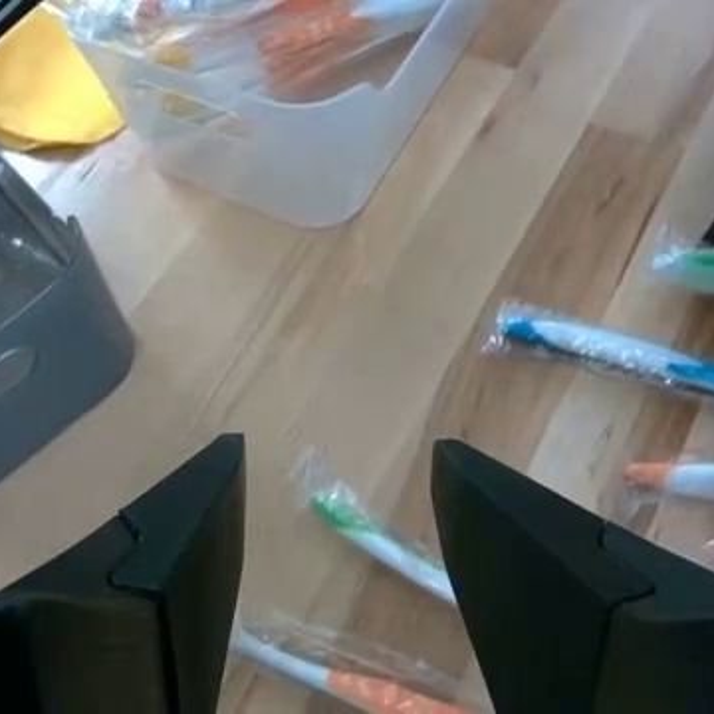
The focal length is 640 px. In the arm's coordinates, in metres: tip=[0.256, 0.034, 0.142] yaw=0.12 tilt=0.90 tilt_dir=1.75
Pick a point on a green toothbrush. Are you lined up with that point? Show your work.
Green toothbrush: at (713, 270)
Spot straight below the gripper: (337, 618)
Gap right in the image ≈ 0.149 m
Gap up in the image ≈ 0.116 m
Image right, in the arm's axes = (cos(yaw), sin(yaw)) = (cos(0.12), sin(0.12)) = (0.993, 0.120)
Image up, in the arm's axes = (-sin(yaw), cos(yaw)) = (-0.120, 0.993)
Move = gap right × image right + gap up × image up = 0.149 × (0.993, 0.120) + 0.116 × (-0.120, 0.993) = (0.134, 0.133) m
Target = tip + move = (0.256, 0.034) + (0.134, 0.133) = (0.390, 0.167) m
Distance to move = √(0.134² + 0.133²) = 0.189 m
Lined up (within 0.02 m)? 0.189 ≥ 0.02, so no
